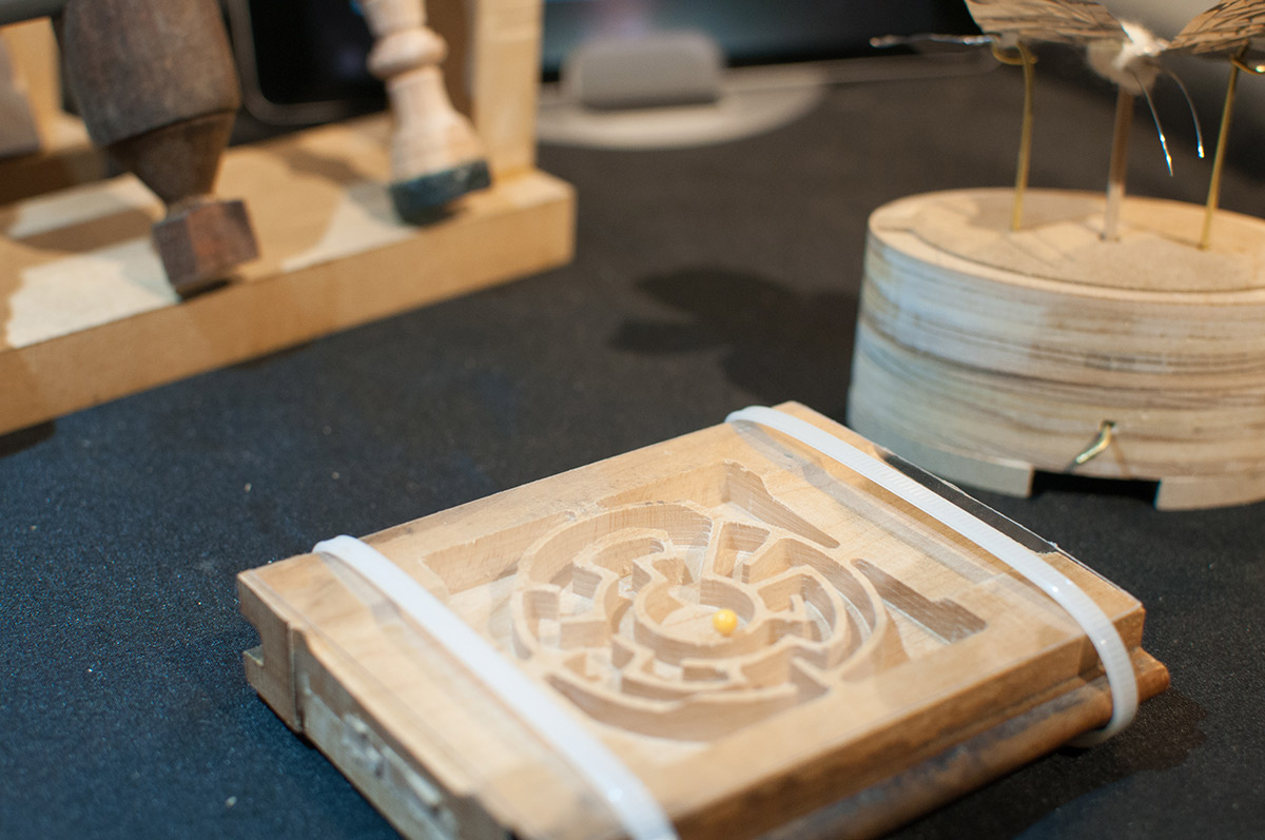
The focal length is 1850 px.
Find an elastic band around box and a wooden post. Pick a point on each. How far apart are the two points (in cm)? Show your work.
Elastic band around box: pixel (987, 543), depth ≈ 34.6 cm
Wooden post: pixel (1117, 164), depth ≈ 41.7 cm
Offset in the image plane ≈ 9.1 cm
Depth offset = 41.7 - 34.6 = 7.1 cm
Straight-line distance = √(offset in the image plane² + depth offset²) = √(9.1² + 7.1²) = 11.5 cm
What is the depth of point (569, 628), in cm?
33.1
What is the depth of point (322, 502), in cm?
41.0
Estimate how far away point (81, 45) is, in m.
0.423
